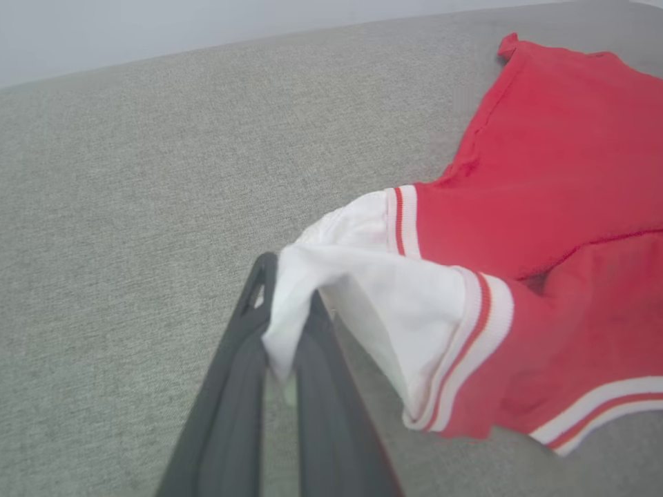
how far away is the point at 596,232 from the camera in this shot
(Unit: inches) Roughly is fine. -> 8 inches from the camera.
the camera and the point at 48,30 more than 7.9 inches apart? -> yes
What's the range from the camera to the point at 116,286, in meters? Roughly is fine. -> It's about 0.17 meters away.
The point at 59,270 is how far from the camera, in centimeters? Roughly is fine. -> The point at 59,270 sits about 17 centimeters away.
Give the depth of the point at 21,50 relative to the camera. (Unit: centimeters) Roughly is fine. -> Maybe 41 centimeters.
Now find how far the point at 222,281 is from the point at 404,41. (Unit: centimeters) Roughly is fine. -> It comes to 32 centimeters.
